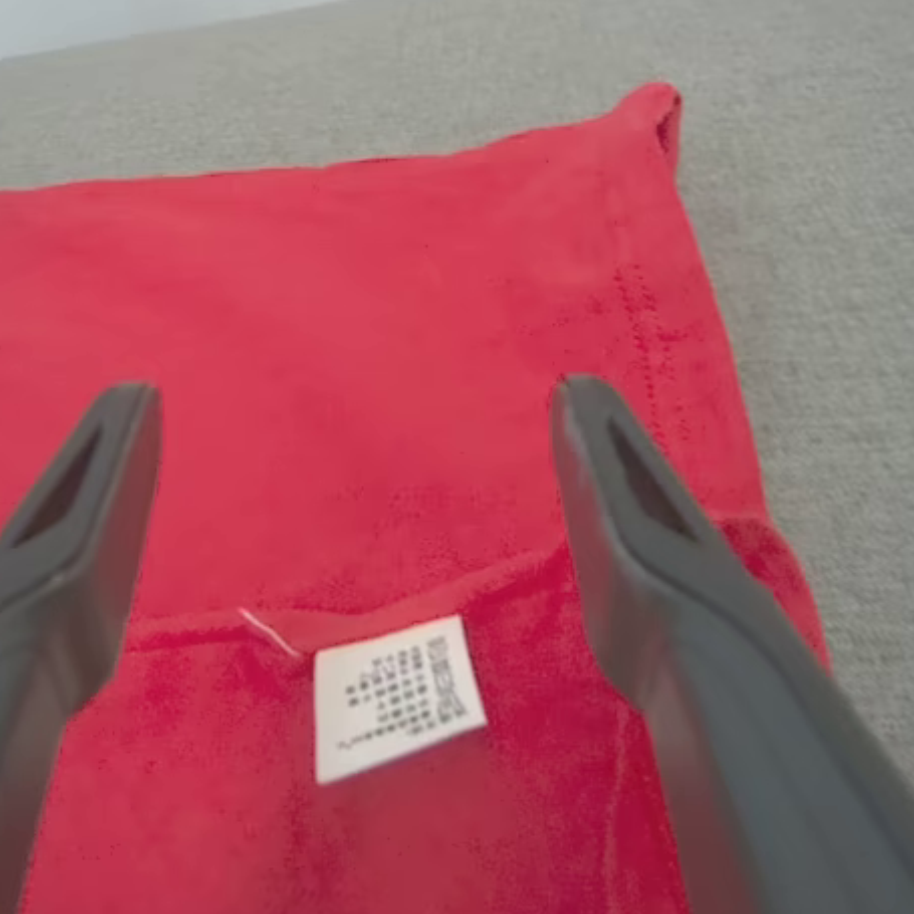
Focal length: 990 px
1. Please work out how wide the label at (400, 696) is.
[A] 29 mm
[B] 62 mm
A
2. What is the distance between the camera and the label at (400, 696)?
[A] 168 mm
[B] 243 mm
A
